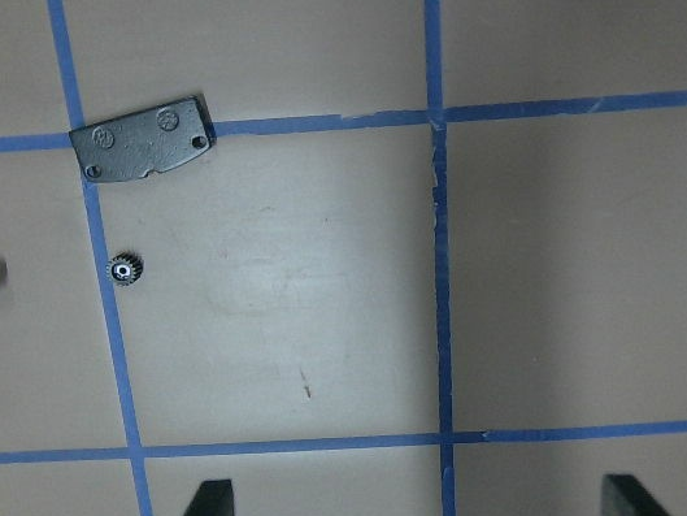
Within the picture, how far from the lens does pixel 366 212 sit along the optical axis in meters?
0.417

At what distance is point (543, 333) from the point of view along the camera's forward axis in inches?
16.93

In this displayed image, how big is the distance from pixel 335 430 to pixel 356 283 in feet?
0.389

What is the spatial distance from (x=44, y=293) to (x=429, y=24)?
0.328m

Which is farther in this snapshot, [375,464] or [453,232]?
[375,464]

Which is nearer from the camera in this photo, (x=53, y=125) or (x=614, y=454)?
(x=53, y=125)

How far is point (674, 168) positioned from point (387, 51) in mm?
207

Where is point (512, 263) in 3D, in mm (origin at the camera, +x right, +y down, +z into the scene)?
(119, 4, 419)

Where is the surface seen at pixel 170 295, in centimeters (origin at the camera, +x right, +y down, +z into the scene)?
(-12.5, 2.7, 44.0)

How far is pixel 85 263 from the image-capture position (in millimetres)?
438

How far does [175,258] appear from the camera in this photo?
0.433 metres

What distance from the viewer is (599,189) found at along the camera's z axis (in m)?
0.403

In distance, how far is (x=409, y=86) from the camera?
39.5 centimetres

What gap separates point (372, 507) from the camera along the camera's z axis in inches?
18.63

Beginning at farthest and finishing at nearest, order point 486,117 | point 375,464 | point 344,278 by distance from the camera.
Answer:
point 375,464
point 344,278
point 486,117

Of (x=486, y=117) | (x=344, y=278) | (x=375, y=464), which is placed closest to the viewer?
(x=486, y=117)

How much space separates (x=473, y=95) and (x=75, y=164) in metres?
0.272

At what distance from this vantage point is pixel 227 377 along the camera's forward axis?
453 mm

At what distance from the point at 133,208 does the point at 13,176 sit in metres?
0.084

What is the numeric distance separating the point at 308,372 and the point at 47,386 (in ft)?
0.654

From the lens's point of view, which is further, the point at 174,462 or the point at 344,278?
the point at 174,462

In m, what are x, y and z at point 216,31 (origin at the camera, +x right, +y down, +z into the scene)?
(-0.082, -0.145, 0.394)

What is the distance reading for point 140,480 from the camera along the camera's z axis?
1.571 feet
